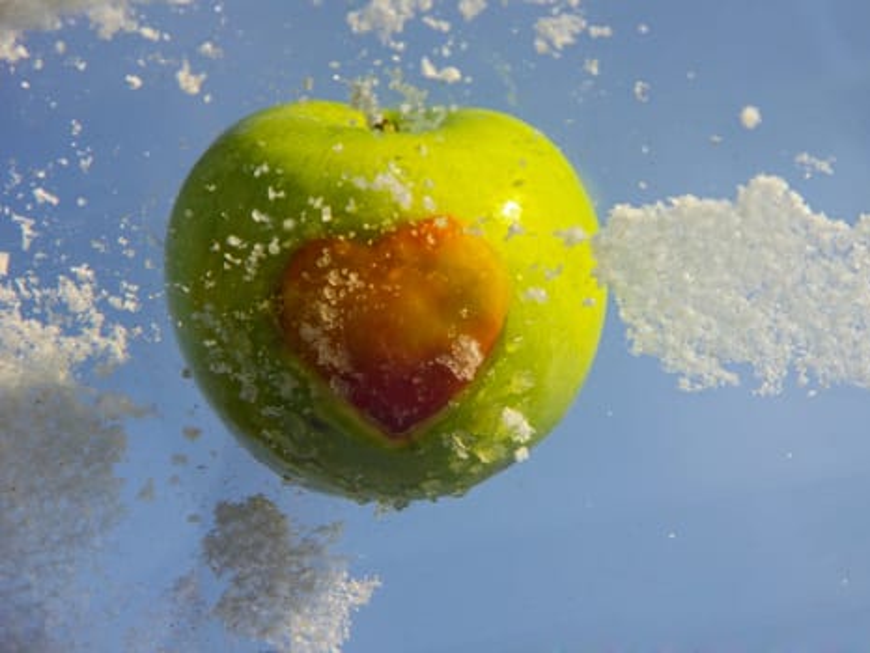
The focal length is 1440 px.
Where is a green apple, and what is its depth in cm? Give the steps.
Location: (383, 291)
Edges: (167, 247), (596, 340)
Span in pixels = √((596 − 167)² + (340 − 247)²) = 439 px
Actual span ≈ 7.8 cm
Distance = focal length × actual span ÷ span in pixels = 1440 × 7.8 ÷ 439 = 25.6 cm
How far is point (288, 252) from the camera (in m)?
0.247
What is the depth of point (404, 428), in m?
0.259
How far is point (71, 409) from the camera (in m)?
0.298
